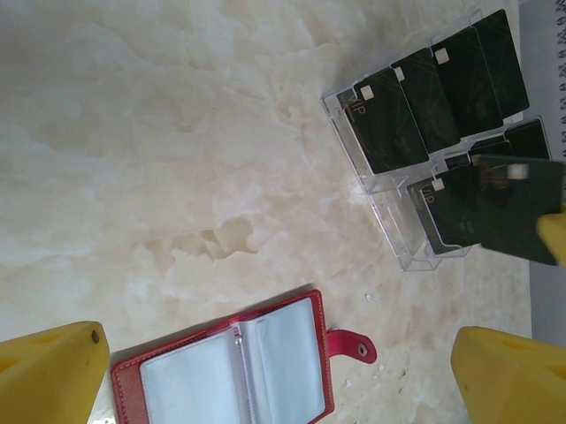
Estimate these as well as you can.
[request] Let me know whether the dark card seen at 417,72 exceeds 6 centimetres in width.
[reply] no
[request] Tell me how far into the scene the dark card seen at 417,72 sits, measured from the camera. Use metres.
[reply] 0.271 metres
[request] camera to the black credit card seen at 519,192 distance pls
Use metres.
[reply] 0.259 metres
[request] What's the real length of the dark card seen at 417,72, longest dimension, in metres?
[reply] 0.082 metres
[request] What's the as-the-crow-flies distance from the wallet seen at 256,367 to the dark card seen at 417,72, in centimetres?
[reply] 25.3 centimetres
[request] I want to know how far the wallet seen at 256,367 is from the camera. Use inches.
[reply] 9.6 inches
